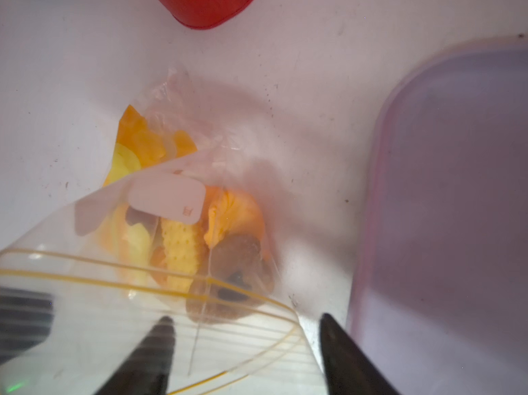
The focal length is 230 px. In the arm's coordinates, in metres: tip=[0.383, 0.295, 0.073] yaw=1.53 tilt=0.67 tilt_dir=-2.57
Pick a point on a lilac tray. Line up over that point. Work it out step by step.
Lilac tray: at (466, 320)
Where the gripper would land: (289, 286)
Offset right in the image ≈ 0.090 m
Offset up in the image ≈ -0.003 m
Image right, in the arm's axes = (cos(yaw), sin(yaw)) = (cos(1.53), sin(1.53)) = (0.041, 0.999)
Image up, in the arm's axes = (-sin(yaw), cos(yaw)) = (-0.999, 0.041)
Move = offset right · image right + offset up · image up = 0.090 · (0.041, 0.999) + (-0.003) · (-0.999, 0.041) = (0.007, 0.090) m
Target = tip + move = (0.383, 0.295) + (0.007, 0.090) = (0.390, 0.385) m
Distance to move = √(0.007² + 0.090²) = 0.090 m
Lined up already (within 0.02 m)? 0.090 ≥ 0.02, so no
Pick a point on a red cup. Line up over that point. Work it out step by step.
Red cup: at (201, 12)
Where the gripper would land: (289, 286)
Offset right in the image ≈ -0.060 m
Offset up in the image ≈ 0.183 m
Image right, in the arm's axes = (cos(yaw), sin(yaw)) = (cos(1.53), sin(1.53)) = (0.041, 0.999)
Image up, in the arm's axes = (-sin(yaw), cos(yaw)) = (-0.999, 0.041)
Move = offset right · image right + offset up · image up = -0.060 · (0.041, 0.999) + 0.183 · (-0.999, 0.041) = (-0.185, -0.052) m
Target = tip + move = (0.383, 0.295) + (-0.185, -0.052) = (0.198, 0.243) m
Distance to move = √((-0.185)² + (-0.052)²) = 0.192 m
Lined up already (within 0.02 m)? 0.192 ≥ 0.02, so no
